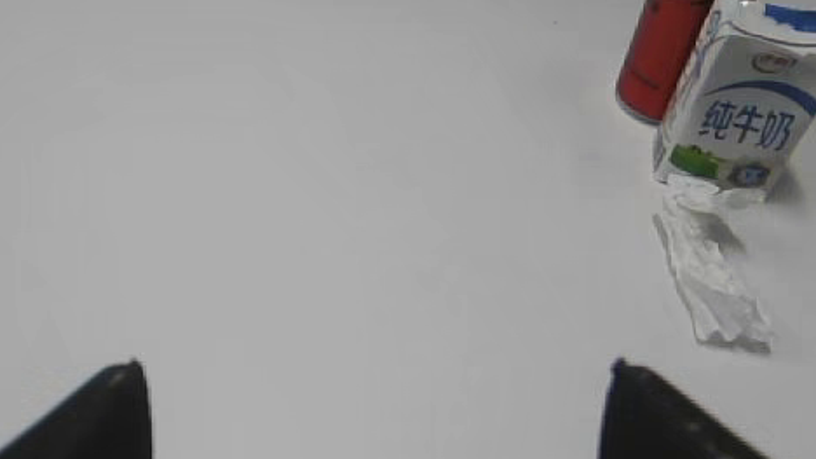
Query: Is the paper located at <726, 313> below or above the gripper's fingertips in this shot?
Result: The paper located at <726, 313> appears above the gripper's fingertips in the shot.
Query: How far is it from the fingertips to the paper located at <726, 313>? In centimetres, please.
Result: Distance is 35.8 centimetres.
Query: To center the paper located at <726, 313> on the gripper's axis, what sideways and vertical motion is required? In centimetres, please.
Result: Shift 17.9 centimetres to the right and 13.4 centimetres down.
